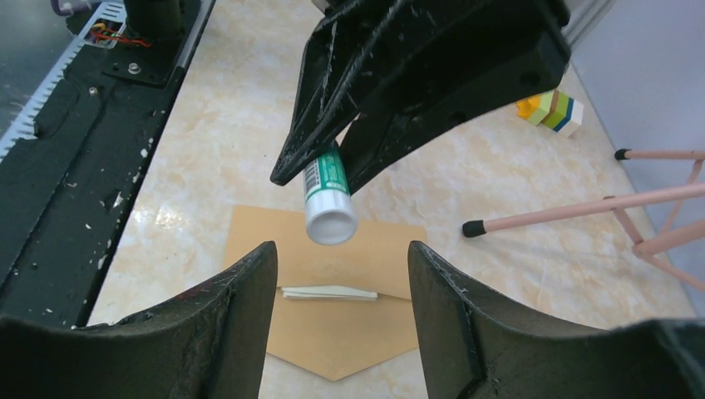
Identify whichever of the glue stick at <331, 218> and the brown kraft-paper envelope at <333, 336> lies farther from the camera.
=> The brown kraft-paper envelope sits farther back.
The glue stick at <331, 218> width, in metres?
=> I'd say 0.018m.
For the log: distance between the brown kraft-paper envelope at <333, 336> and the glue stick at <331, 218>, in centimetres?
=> 23.5cm
